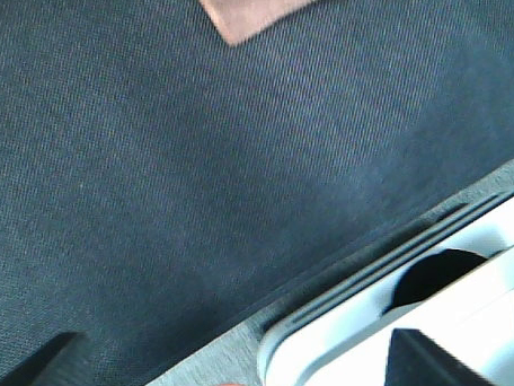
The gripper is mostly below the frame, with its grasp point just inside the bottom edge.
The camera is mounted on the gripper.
Input: Before approaching the reddish-brown microfibre towel seen at (x=242, y=6), how far must I move horizontally and vertically to be lined up? Answer in a sentence.
Output: Slide 7 millimeters to the right and 75 millimeters up.
Input: How far ahead of the fingertips, along the gripper's axis, is the reddish-brown microfibre towel seen at (x=242, y=6)? Answer in a sentence.
Output: That'd be 241 millimeters.
